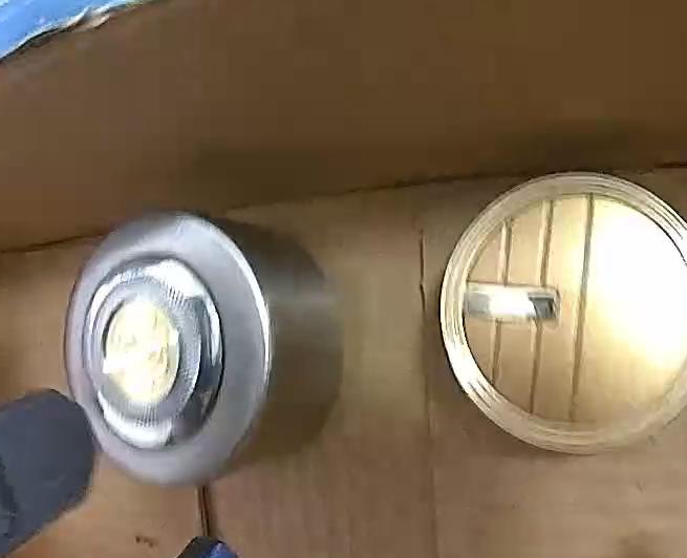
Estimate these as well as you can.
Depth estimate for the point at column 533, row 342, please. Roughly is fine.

14 centimetres.

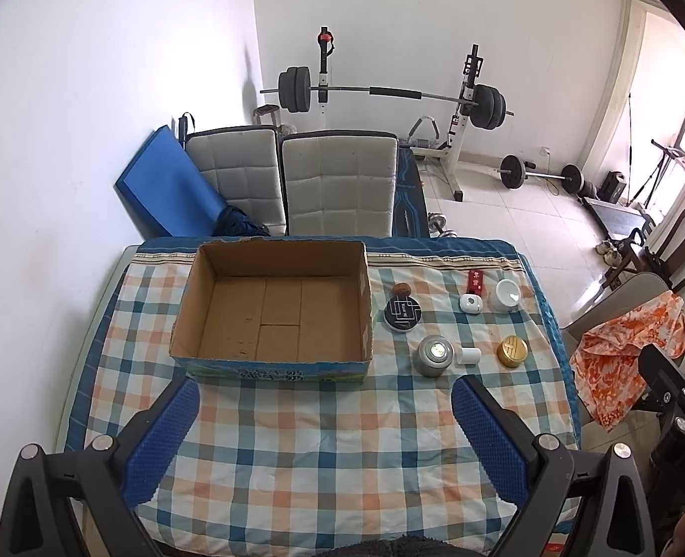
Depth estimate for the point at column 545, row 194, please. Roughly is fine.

225 centimetres.

